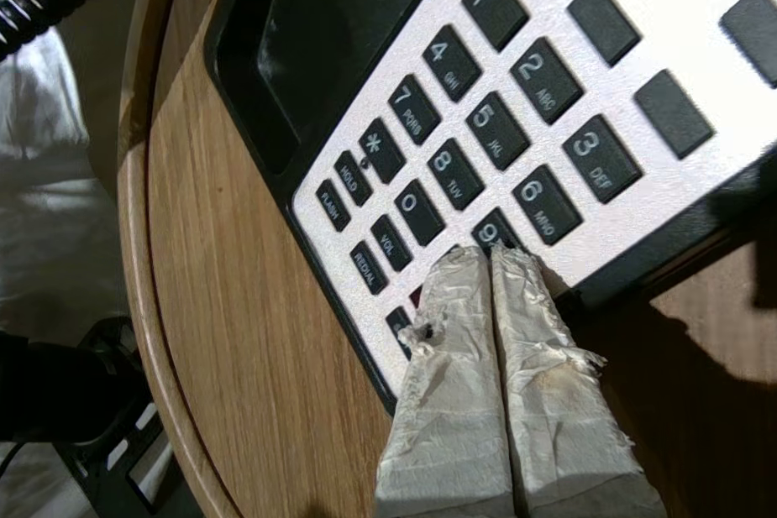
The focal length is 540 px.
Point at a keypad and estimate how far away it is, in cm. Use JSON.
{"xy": [450, 167], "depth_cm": 12.8}
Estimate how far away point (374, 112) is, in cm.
14.2
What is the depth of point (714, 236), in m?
0.098
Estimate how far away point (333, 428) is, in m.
0.226
